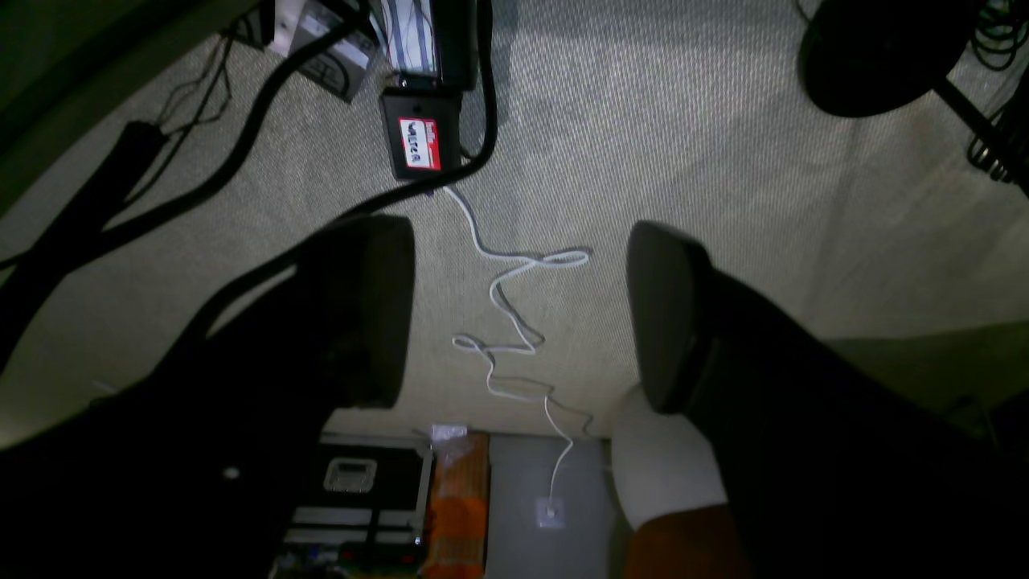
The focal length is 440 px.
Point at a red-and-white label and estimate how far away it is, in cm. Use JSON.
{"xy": [420, 139], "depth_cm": 58.4}
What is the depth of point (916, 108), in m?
0.63
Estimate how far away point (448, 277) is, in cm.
89.7
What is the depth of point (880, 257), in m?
0.85
